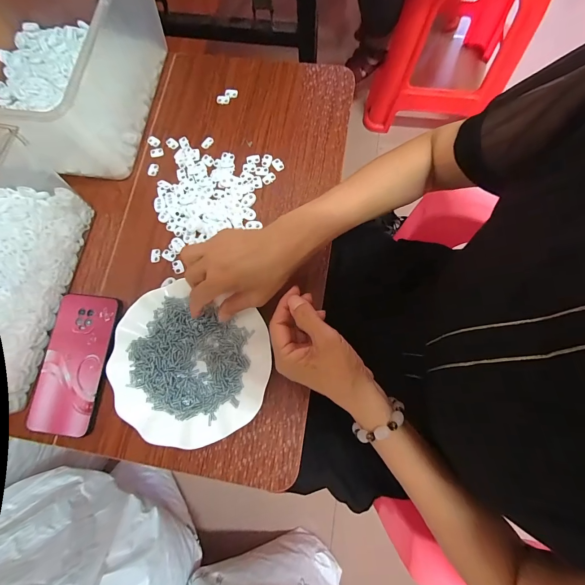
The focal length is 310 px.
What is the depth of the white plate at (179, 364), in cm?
35.5
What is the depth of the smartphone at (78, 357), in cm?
37.3
